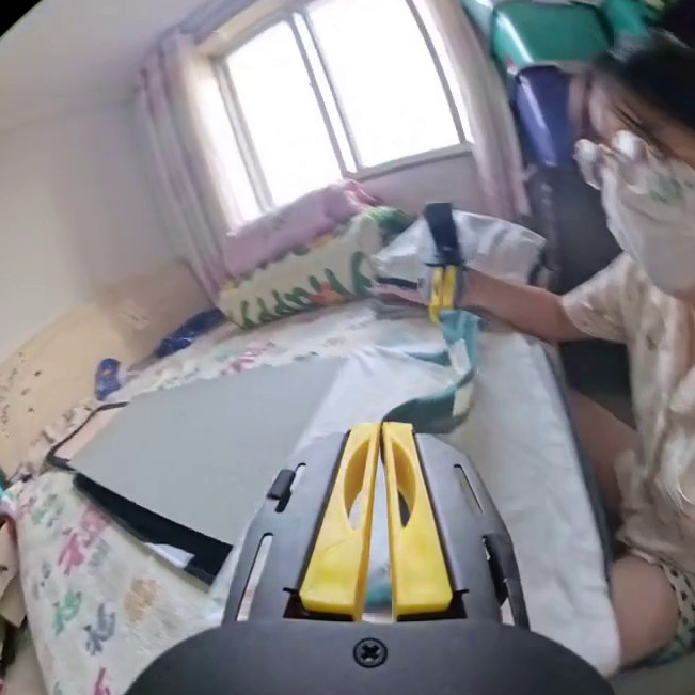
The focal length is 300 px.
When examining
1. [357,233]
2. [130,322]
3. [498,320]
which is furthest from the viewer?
[130,322]

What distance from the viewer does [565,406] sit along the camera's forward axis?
0.352 m

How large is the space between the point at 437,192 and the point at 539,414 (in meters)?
1.707

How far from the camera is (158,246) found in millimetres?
2507

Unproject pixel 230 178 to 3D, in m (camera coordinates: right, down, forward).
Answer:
(-0.942, -1.377, 2.171)

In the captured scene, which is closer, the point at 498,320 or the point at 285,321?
the point at 498,320

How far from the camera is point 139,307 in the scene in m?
2.277

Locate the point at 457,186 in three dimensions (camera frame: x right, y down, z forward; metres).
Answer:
(0.614, -0.991, 1.616)

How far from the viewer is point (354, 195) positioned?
4.795ft

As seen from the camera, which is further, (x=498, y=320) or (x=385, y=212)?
(x=385, y=212)

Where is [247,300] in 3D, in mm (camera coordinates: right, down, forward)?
(-573, -282, 1694)

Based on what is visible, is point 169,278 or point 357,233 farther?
point 169,278

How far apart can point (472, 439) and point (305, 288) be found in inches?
49.26

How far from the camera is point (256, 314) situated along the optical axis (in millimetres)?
1697

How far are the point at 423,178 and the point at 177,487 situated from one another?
1937mm

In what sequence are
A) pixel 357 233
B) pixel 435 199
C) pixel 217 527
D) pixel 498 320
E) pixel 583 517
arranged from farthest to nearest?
pixel 435 199
pixel 357 233
pixel 498 320
pixel 217 527
pixel 583 517

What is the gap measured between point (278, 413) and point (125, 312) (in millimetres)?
2373

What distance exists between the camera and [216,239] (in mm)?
2301

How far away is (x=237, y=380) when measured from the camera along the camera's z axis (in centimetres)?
88.0

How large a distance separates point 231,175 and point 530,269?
233.4cm

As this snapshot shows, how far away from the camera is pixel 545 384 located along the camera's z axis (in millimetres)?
408

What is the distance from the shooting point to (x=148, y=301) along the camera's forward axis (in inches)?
93.18

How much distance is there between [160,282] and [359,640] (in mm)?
3069
